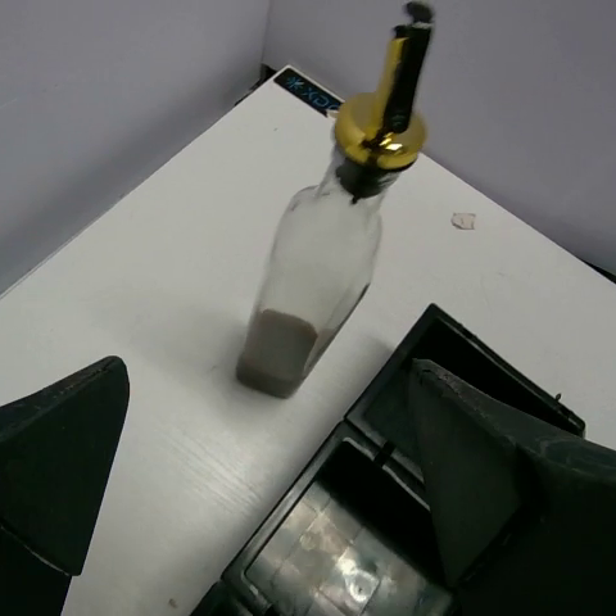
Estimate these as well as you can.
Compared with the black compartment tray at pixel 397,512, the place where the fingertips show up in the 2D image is higher.
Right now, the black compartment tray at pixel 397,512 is 24.1 centimeters from the gripper tips.
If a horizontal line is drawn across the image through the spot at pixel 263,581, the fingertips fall above it.
